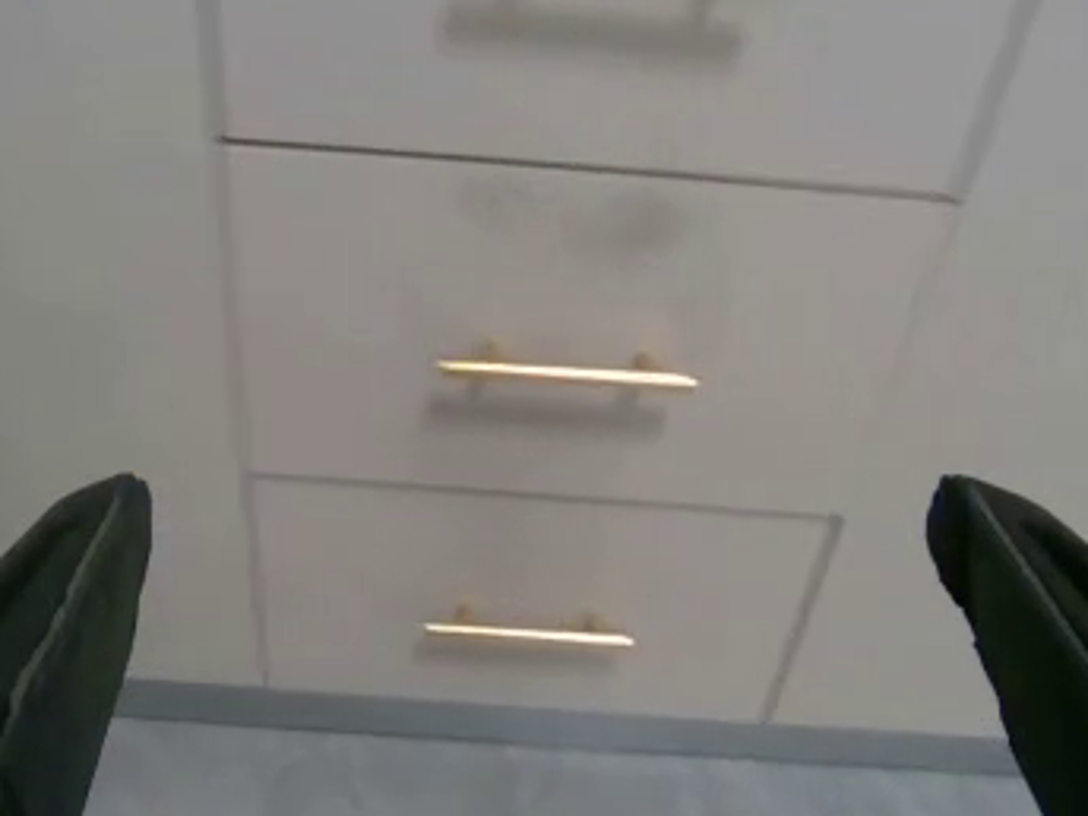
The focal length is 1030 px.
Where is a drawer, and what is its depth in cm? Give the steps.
Pixel: (393, 561)
Endpoints: (266, 583), (793, 621)
Size in pixels = sqrt((793 - 266)^2 + (621 - 583)^2) = 528 px
Actual size ≈ 36.8 cm
Distance from the camera = focal length * actual size / size in pixels = 1030 * 36.8 / 528 = 71.8 cm
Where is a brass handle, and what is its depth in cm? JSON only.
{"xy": [485, 368], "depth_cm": 59.3}
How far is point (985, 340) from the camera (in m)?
0.580
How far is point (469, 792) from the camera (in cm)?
83.7
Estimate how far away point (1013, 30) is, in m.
0.478
